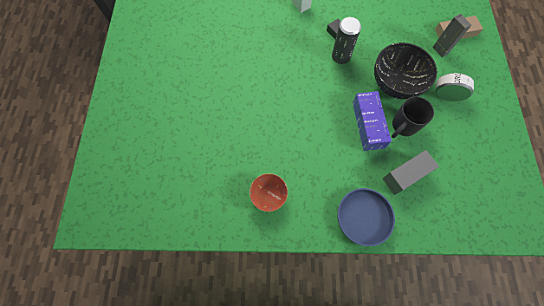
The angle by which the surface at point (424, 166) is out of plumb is 90 deg.
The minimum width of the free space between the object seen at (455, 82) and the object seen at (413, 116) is 8 centimeters.
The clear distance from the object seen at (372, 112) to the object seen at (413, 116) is 1 centimeter.
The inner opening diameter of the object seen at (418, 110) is 7 centimeters.
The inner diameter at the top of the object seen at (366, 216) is 12 centimeters.
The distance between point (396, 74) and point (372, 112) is 17 centimeters.
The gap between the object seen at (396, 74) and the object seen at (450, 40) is 8 centimeters.
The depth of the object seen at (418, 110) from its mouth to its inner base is 8 centimeters.
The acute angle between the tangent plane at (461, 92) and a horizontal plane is 90 deg.
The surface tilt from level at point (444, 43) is 90 deg.
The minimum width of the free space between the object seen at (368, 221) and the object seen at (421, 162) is 3 centimeters.
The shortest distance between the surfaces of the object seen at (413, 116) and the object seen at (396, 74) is 1 centimeter.
